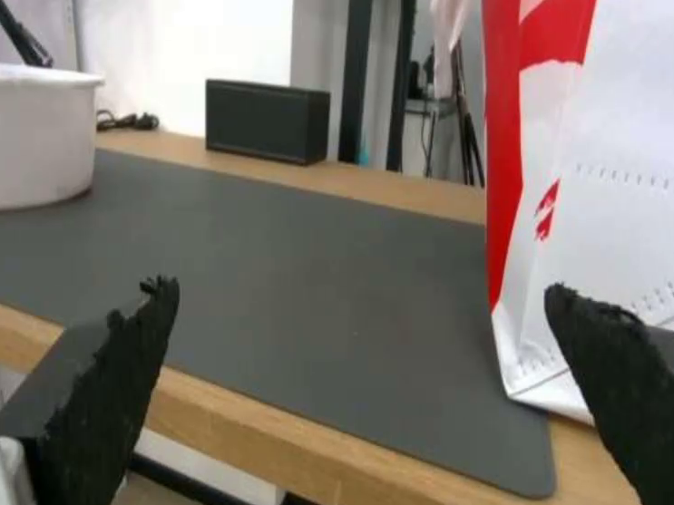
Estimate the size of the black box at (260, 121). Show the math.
Physical size ≈ 22.4 cm
Opposite edges: (206, 115), (328, 129)
Size in the image = sqrt((328 - 206)^2 + (129 - 115)^2) = 123 px
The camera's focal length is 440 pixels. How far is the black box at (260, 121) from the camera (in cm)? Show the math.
Distance = focal length * physical size / size in the image = 440 * 22.4 / 123 = 80.1 cm
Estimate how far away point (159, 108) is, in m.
0.993
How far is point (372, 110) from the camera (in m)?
1.308
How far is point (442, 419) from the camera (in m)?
0.253
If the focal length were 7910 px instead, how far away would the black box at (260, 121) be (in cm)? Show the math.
Distance = focal length * physical size / size in the image = 7910 * 22.4 / 123 = 1440.5 cm
